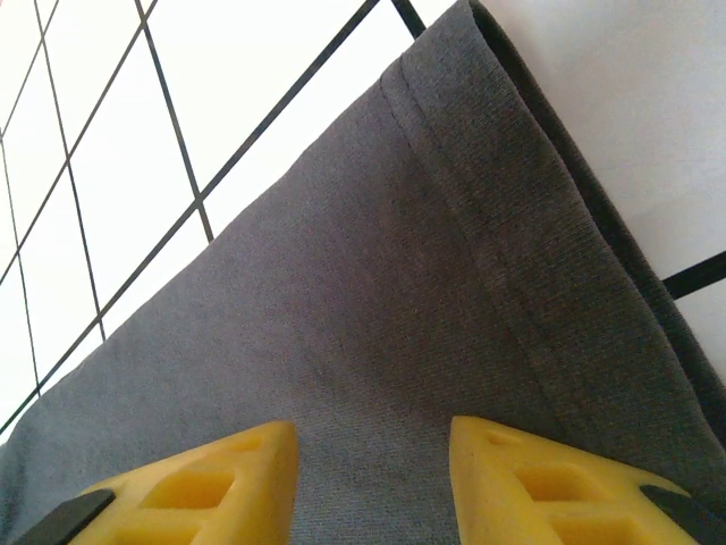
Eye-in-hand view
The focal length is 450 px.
closest to cam between the spot at (368, 468) and the spot at (90, 279)? the spot at (368, 468)
Please tell me whether the spot at (267, 116) or the spot at (480, 70) is farther from the camera. the spot at (267, 116)
Which is farther from the spot the photo was taken from, the spot at (487, 492) or the spot at (584, 152)? the spot at (584, 152)
Give me the range from the camera to the spot at (405, 443). 106 mm
Distance, the spot at (480, 70) to the spot at (487, 492)? 76 mm
